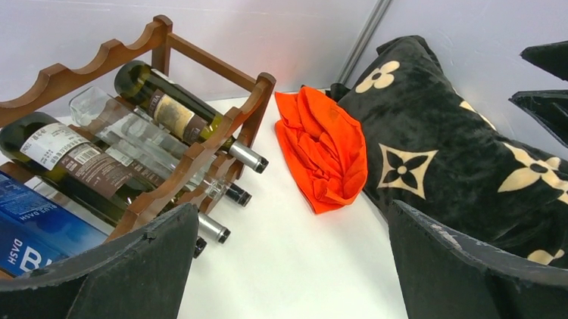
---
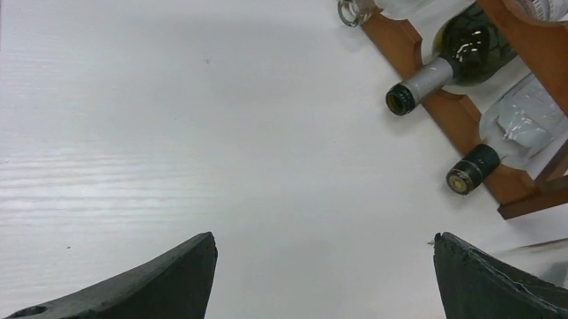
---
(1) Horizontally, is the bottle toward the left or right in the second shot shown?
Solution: right
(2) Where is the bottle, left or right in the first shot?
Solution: left
